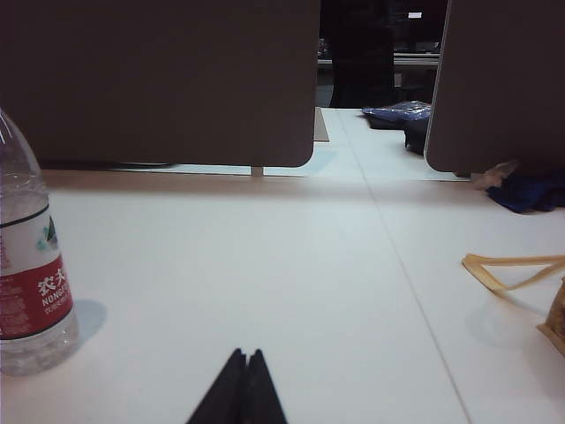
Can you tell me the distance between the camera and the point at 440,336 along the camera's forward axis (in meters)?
0.363

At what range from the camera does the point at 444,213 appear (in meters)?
0.613

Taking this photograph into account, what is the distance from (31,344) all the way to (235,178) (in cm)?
46.8

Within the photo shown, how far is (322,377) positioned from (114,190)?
495 millimetres

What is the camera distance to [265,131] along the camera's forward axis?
0.693 metres

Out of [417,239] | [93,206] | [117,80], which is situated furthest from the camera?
[117,80]

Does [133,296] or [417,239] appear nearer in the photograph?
[133,296]

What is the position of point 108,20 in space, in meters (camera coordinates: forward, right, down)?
(0.616, -0.274, -0.290)

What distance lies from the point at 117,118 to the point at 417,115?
793 mm

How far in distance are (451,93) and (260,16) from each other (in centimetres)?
33.0

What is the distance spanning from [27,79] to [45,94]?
0.110ft

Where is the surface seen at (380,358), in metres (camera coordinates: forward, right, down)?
(0.336, 0.077, 0.123)

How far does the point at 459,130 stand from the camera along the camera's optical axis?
0.692 metres

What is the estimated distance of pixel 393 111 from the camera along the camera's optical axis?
1190 millimetres

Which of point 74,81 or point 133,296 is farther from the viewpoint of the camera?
point 74,81

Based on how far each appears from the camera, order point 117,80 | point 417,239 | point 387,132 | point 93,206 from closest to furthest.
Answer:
point 417,239 → point 93,206 → point 117,80 → point 387,132

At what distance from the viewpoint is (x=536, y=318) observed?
38.9cm

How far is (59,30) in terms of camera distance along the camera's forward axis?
0.623 meters

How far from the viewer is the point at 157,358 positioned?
0.330m

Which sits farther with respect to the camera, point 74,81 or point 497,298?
point 74,81

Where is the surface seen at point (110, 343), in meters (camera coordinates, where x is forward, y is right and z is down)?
(0.345, -0.151, 0.113)

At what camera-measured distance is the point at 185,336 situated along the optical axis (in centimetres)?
35.4

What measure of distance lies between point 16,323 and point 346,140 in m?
0.837
